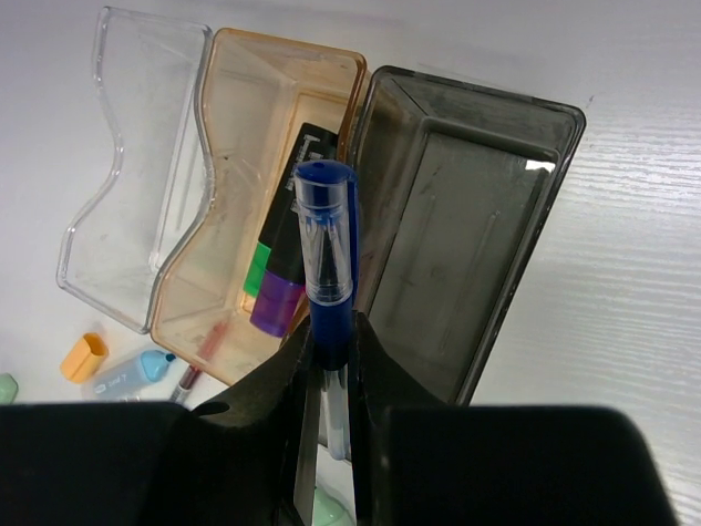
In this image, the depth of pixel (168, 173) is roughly 0.30 metres.
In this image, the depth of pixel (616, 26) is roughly 0.19 metres.
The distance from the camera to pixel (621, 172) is 0.19 metres.
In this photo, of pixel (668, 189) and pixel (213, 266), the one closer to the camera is pixel (668, 189).
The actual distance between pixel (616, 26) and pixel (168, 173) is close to 0.27 metres.
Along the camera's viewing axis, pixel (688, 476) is 0.19 metres out.
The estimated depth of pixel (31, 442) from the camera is 0.03 metres.
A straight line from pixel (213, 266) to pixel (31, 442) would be 0.23 metres long.
